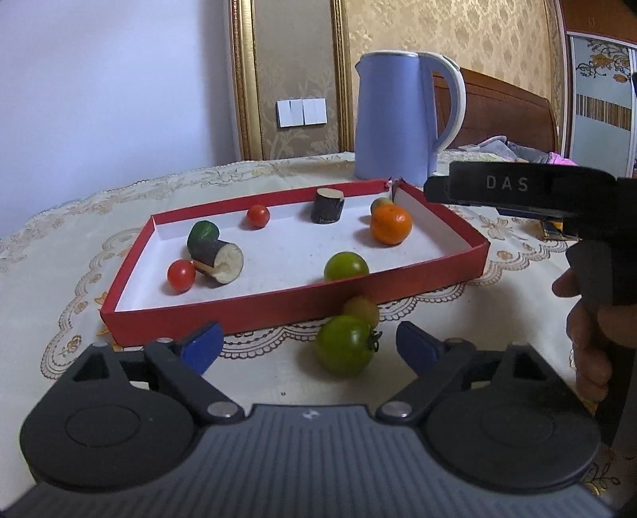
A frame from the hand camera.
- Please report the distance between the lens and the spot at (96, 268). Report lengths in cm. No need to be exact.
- The camera is 29 cm from the spot at (96, 268).
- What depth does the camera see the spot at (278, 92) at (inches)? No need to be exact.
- Close to 34 in.
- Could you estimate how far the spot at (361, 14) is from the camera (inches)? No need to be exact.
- Roughly 35 in from the viewpoint.
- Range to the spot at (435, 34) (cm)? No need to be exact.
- 104 cm.
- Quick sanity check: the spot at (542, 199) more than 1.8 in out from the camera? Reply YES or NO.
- YES
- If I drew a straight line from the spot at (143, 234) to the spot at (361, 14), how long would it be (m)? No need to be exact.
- Just about 1.15 m.
